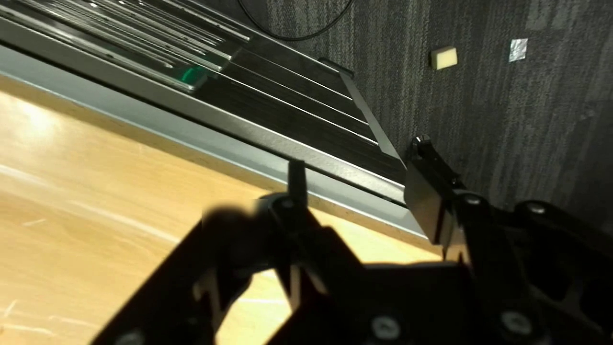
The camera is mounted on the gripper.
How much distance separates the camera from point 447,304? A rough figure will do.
Approximately 8cm.
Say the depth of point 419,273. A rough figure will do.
Approximately 9cm.
